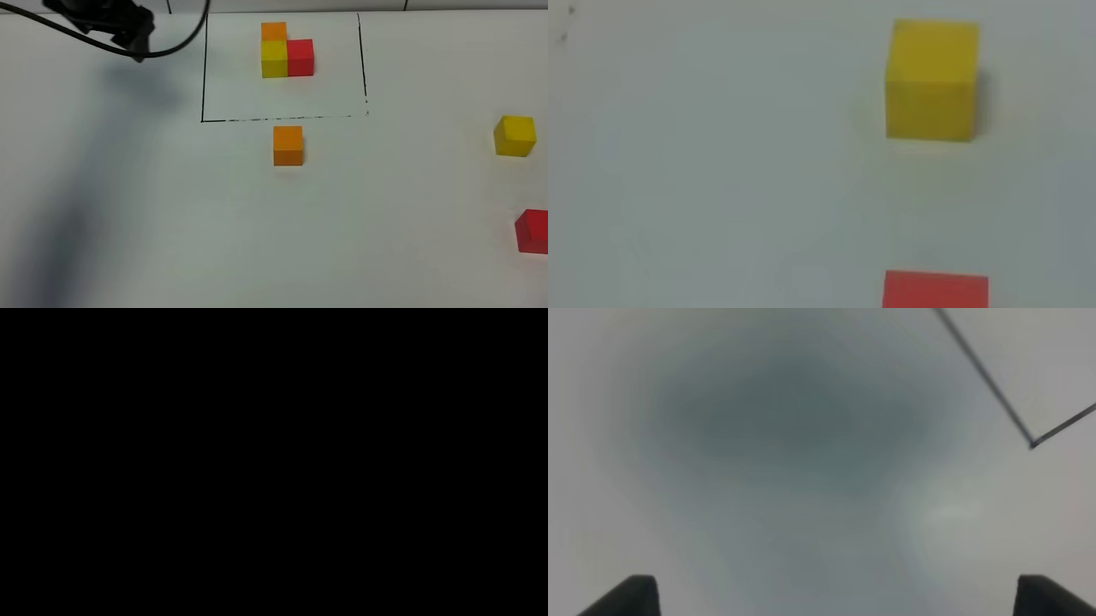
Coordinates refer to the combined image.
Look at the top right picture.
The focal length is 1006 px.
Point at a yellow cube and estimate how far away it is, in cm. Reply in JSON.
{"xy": [932, 82], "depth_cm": 45.4}
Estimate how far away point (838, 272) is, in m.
0.44
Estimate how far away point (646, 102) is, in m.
0.51
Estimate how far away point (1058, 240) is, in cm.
44.7
